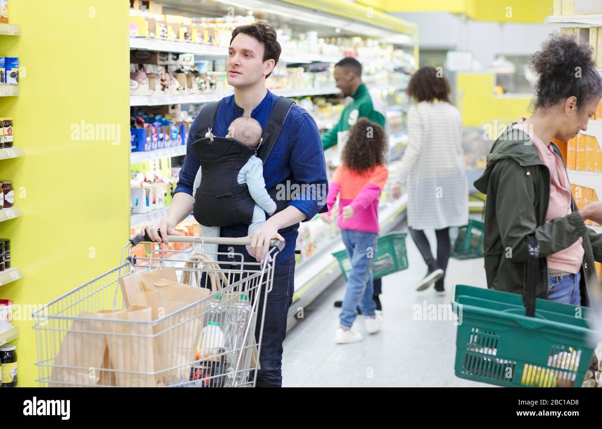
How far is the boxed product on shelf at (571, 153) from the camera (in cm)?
364.3
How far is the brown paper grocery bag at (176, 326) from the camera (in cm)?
205.1
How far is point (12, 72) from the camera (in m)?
3.559
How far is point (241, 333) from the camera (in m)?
2.291
